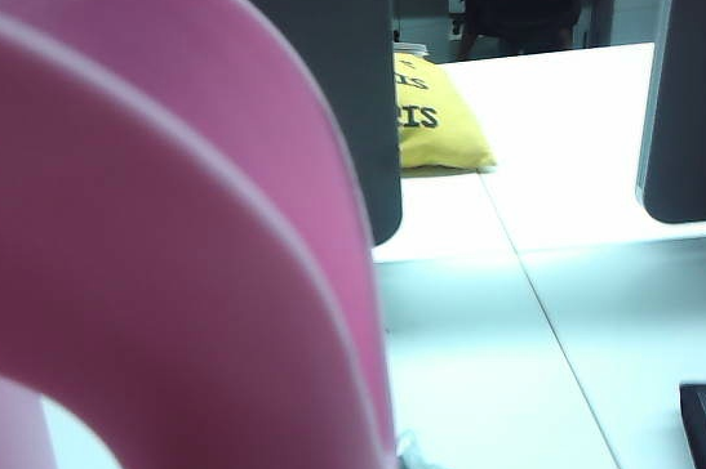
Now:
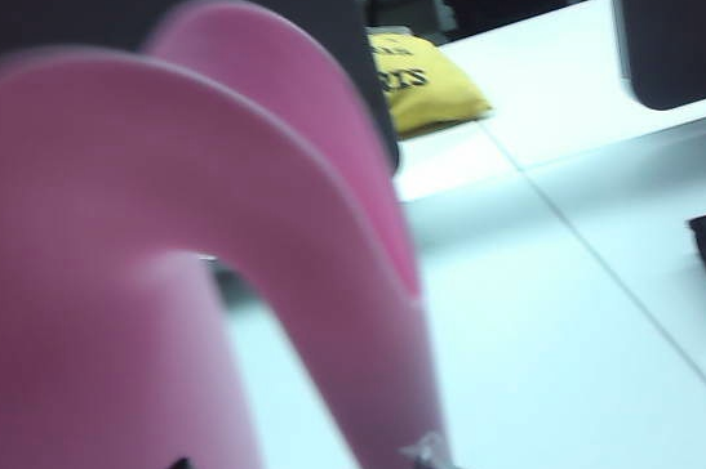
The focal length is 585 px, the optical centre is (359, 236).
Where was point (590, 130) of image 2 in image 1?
[592, 219]
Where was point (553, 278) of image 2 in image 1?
[534, 406]
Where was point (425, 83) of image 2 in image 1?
[434, 125]
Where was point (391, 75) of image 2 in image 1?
[403, 109]
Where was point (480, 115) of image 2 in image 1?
[483, 169]
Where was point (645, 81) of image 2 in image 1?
[659, 194]
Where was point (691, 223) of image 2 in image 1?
[683, 387]
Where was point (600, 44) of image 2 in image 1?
[613, 109]
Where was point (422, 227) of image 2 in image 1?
[409, 299]
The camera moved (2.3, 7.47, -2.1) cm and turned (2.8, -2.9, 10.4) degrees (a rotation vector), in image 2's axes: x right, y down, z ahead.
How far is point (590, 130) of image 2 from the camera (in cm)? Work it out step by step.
Match in image 1: (592, 219)
Lens distortion: small
Corrected for the turn = (592, 219) rotated by (-2.8, 2.9, -10.4) degrees = (622, 202)
Disparity in y = 202 - 130 = 72 px
Pixels from centre = 202 - 236 = -34 px
Depth = (focal length × move down - pixels from centre × move ahead) / disparity = (585 × 7.47 - (-34) × (-2.1)) / 72 = (4369.95 - 71.4) / 72 = 4298.55 / 72 = 59.7 cm
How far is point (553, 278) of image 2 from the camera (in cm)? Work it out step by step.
Match in image 1: (534, 406)
Lens distortion: small
Corrected for the turn = (534, 406) rotated by (-2.8, 2.9, -10.4) degrees = (601, 402)
Disparity in y = 402 - 278 = 124 px
Pixels from centre = 402 - 236 = 166 px
Depth = (focal length × move down - pixels from centre × move ahead) / disparity = (585 × 7.47 - 166 × (-2.1)) / 124 = (4369.95 - (-348.6)) / 124 = 4718.55 / 124 = 38.1 cm
